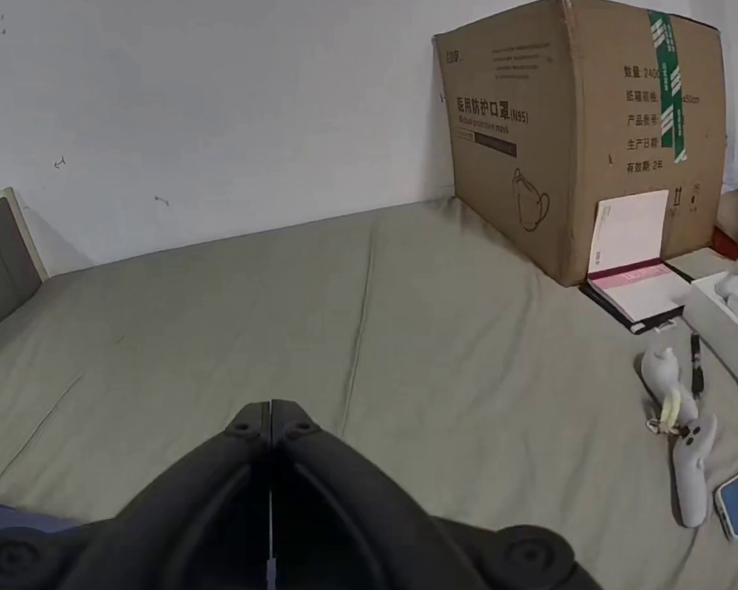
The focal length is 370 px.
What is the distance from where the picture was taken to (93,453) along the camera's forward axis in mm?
390

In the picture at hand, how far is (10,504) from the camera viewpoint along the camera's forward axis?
283mm

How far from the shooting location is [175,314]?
0.71 m

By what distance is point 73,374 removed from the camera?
0.54m

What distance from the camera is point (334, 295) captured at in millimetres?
717

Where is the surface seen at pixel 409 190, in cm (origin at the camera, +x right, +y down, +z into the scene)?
(13.7, -32.2, 114.1)

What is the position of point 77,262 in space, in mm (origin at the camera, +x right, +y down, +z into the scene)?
(-1040, -96, 1042)

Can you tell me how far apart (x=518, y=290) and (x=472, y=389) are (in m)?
0.26

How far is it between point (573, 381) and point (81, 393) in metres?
0.77

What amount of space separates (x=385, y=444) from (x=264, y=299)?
0.42m

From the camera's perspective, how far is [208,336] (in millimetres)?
630

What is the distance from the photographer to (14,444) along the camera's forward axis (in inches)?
14.66

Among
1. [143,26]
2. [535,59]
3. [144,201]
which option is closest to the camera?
[535,59]

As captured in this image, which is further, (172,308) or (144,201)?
(144,201)

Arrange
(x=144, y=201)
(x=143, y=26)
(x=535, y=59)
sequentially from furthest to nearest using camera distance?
1. (x=144, y=201)
2. (x=143, y=26)
3. (x=535, y=59)

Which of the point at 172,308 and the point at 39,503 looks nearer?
the point at 39,503

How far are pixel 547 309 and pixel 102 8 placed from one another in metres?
1.36

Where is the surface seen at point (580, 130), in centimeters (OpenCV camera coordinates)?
(36.1, -24.5, 51.7)

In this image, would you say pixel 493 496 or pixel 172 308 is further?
pixel 172 308

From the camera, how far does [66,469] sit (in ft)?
1.17

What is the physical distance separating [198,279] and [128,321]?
207mm

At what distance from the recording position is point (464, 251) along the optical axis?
820 millimetres

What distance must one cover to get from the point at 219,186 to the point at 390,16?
731 millimetres
